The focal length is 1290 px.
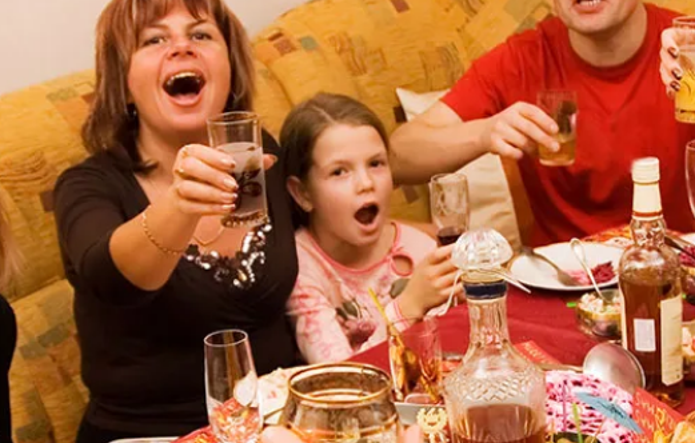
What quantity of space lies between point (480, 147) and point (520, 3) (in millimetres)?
1049

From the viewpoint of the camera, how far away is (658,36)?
3089 mm

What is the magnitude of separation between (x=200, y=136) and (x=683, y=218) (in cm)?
118

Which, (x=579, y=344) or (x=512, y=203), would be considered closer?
(x=579, y=344)

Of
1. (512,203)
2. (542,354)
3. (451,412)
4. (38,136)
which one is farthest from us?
(512,203)

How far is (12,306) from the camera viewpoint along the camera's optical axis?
2.85 m

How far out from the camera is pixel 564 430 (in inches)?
64.3

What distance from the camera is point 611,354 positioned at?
5.85ft

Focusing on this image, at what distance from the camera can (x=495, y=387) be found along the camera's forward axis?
4.52 feet

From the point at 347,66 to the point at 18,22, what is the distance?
903mm

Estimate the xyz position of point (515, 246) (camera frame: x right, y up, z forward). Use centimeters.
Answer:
(43, -6, 332)

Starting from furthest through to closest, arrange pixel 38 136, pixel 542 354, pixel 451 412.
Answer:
1. pixel 38 136
2. pixel 542 354
3. pixel 451 412

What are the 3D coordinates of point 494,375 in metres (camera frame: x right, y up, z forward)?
(0.16, -0.16, 1.38)

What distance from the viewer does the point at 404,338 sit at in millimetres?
1991

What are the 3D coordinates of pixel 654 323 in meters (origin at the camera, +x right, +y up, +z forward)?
(0.43, -0.14, 1.78)

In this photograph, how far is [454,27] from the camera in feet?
12.7

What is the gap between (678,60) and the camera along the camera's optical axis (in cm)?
233

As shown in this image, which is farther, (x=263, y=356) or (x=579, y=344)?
(x=263, y=356)

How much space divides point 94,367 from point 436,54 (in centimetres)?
167

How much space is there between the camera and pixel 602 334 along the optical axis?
2.03 meters

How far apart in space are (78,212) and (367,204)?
61 cm

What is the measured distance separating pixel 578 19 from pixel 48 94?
4.08 ft

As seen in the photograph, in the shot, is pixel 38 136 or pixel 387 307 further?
pixel 38 136
